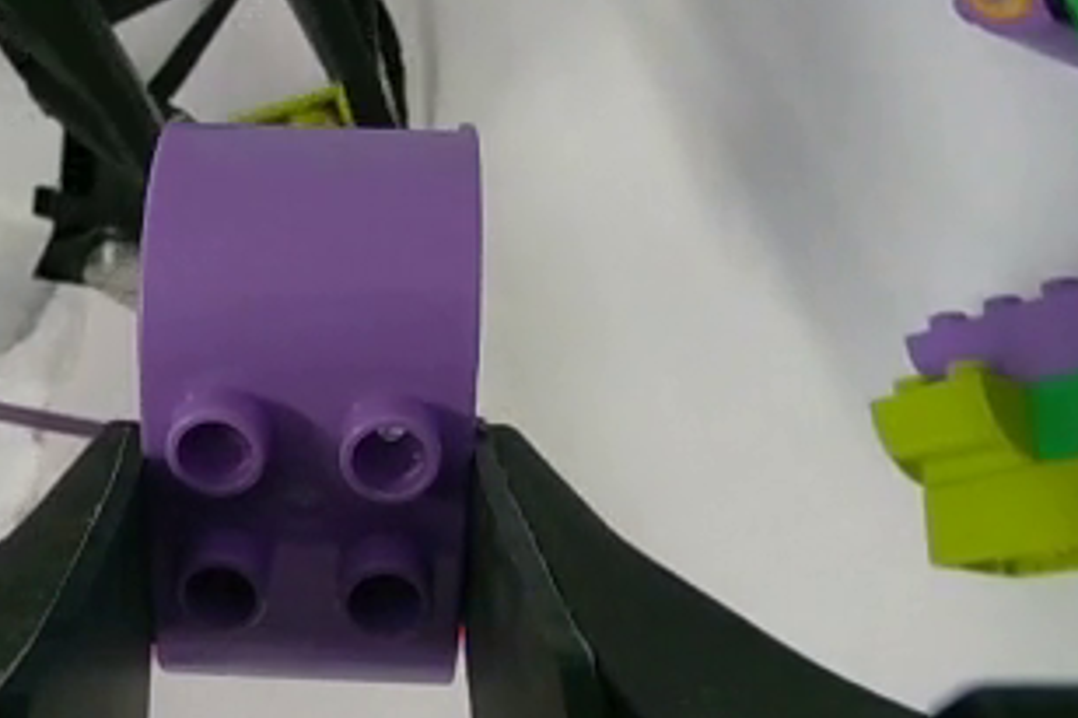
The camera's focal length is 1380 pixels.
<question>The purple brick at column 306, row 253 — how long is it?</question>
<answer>0.054 metres</answer>
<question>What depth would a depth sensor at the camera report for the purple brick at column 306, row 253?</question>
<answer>0.125 metres</answer>
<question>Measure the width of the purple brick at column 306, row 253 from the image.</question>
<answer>0.031 metres</answer>
